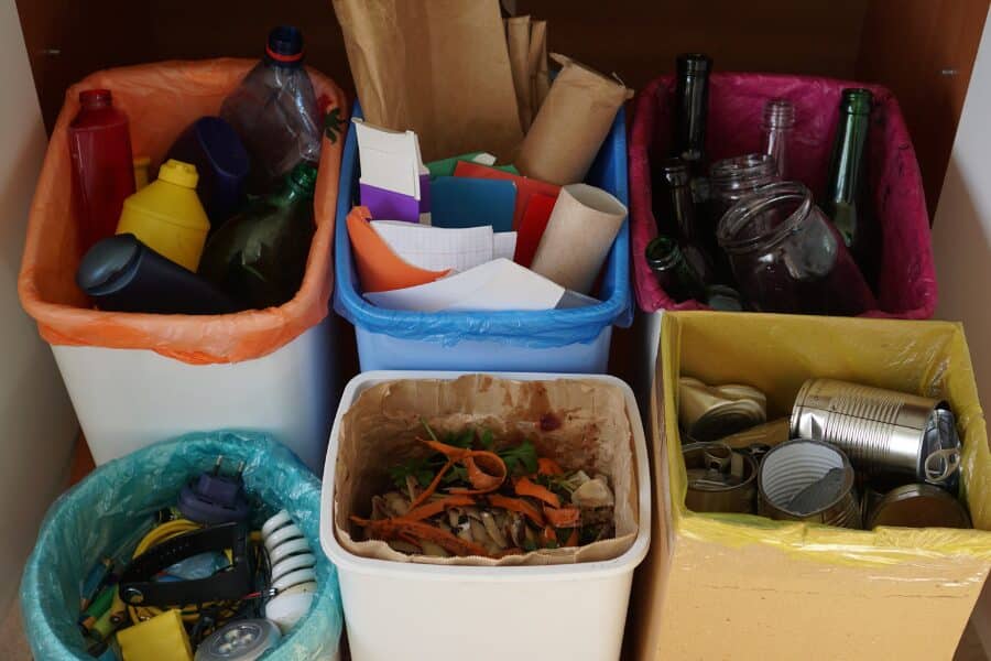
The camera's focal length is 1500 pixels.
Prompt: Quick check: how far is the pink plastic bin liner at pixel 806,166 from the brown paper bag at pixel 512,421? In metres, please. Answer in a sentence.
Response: Going straight from the pink plastic bin liner at pixel 806,166 to the brown paper bag at pixel 512,421 covers 0.40 metres.

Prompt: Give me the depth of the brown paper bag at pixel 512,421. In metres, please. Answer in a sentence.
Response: The brown paper bag at pixel 512,421 sits 1.24 metres from the camera.

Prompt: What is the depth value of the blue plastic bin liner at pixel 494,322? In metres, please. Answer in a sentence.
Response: From the viewpoint of this photo, the blue plastic bin liner at pixel 494,322 is 1.19 metres away.

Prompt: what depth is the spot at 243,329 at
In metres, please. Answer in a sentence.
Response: As far as I can tell, the spot at 243,329 is 1.17 metres from the camera.

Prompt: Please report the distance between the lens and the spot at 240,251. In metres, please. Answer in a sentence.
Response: Looking through the camera, the spot at 240,251 is about 1.29 metres away.

